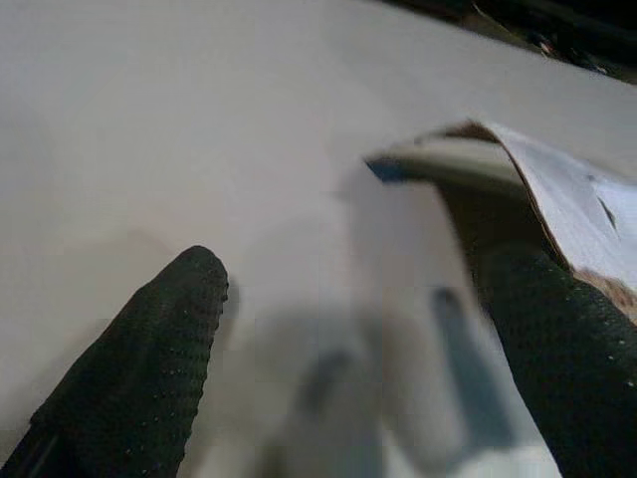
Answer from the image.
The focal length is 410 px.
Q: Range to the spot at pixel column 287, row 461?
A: 9.9 cm
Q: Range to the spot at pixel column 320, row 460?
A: 10.2 cm
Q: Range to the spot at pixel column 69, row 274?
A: 11.6 cm
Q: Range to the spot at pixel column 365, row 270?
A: 15.0 cm
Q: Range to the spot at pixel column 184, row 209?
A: 14.6 cm
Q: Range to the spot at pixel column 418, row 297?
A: 14.8 cm
